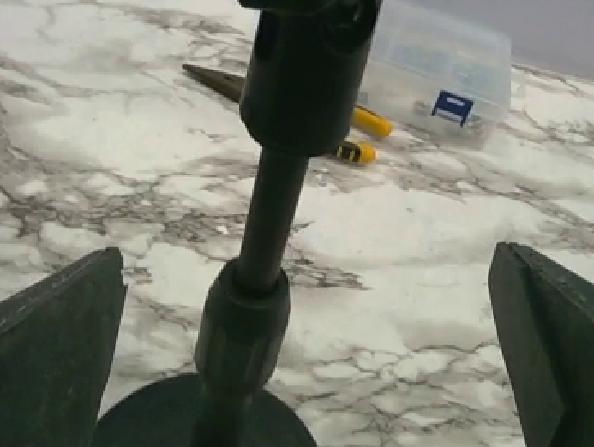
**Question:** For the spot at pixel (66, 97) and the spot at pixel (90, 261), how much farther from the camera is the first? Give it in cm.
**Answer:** 30.2 centimetres.

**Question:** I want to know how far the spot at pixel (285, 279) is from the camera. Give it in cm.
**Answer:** 18.5 centimetres.

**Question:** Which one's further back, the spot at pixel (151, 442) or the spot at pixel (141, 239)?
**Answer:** The spot at pixel (141, 239).

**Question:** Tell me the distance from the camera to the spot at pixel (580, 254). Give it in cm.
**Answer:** 44.0 centimetres.

